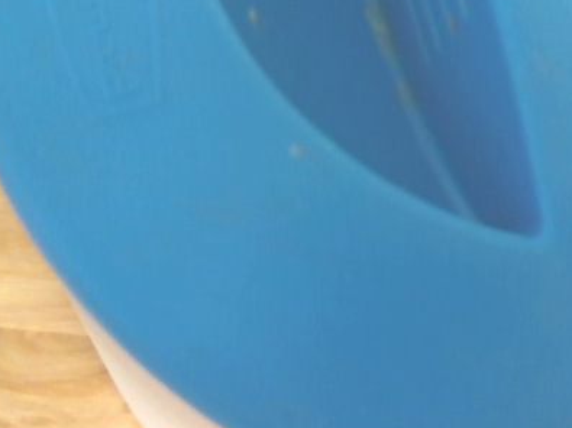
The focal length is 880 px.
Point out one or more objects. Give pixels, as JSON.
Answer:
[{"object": "blue lid", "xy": [326, 104]}]

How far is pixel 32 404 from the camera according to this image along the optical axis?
31.8 centimetres

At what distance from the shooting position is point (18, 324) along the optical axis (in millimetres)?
324

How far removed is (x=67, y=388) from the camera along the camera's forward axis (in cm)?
32.1

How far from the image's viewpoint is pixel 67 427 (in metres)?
0.318

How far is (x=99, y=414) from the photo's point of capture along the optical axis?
32.0 cm

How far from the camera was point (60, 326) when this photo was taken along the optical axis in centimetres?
32.5
